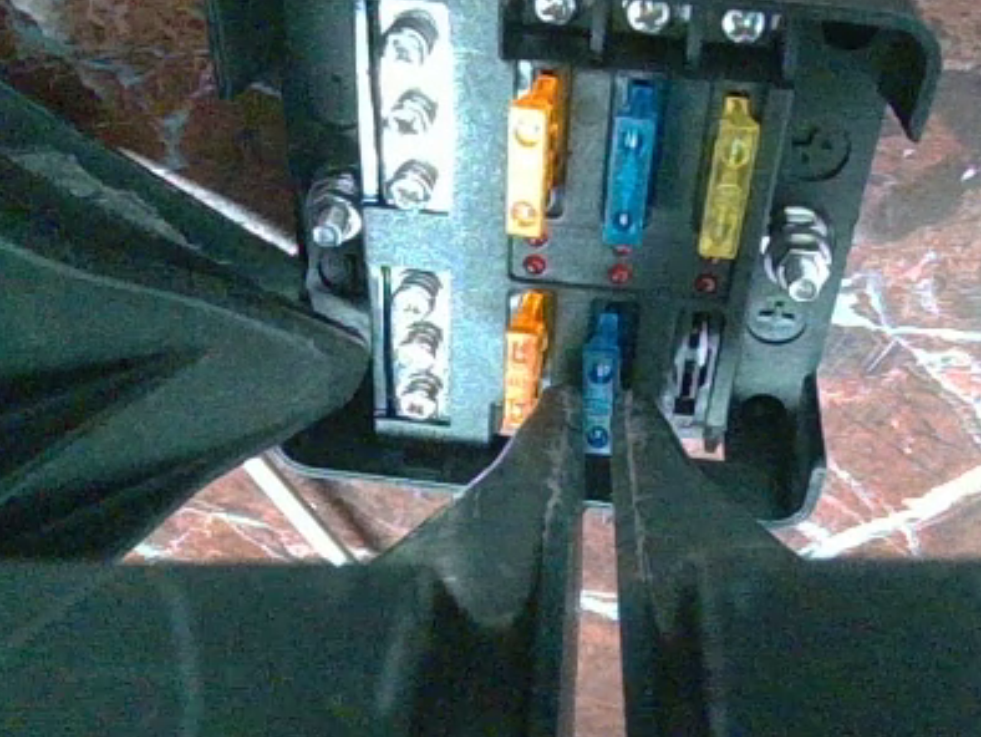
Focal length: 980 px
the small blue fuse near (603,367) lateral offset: 0.5 centimetres to the right
